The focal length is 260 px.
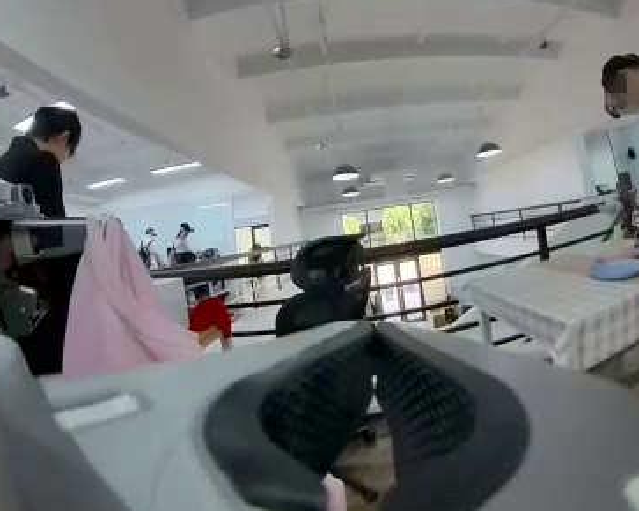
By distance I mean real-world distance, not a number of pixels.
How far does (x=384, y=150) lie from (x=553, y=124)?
14.664ft

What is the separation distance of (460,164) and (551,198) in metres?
3.17

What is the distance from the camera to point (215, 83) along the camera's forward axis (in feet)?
10.61

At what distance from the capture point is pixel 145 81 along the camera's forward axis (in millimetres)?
1943

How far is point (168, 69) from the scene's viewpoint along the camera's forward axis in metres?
2.21

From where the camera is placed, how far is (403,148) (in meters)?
6.84

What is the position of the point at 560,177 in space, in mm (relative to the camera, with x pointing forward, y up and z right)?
(3983, 1405, 5049)

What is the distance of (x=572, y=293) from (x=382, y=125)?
6.25 meters

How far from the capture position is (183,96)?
8.435 ft

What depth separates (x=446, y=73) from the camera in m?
3.84

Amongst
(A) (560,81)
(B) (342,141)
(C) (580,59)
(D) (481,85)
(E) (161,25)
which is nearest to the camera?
(E) (161,25)

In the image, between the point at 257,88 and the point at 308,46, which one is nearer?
the point at 308,46

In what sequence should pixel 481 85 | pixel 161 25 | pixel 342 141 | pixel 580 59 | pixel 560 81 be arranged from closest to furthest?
1. pixel 161 25
2. pixel 580 59
3. pixel 560 81
4. pixel 481 85
5. pixel 342 141

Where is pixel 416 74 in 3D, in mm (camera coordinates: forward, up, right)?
(3950, 3341, 1727)

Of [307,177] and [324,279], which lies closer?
[324,279]

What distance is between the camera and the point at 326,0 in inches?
88.93

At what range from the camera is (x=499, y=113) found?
5167mm

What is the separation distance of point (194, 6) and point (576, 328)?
397.1 centimetres

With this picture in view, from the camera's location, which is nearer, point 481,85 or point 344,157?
point 481,85

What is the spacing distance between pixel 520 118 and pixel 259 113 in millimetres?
6092

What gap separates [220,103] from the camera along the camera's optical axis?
3.47 meters

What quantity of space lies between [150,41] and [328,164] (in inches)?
233.15

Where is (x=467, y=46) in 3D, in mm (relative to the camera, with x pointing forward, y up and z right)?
(2983, 3349, 2329)
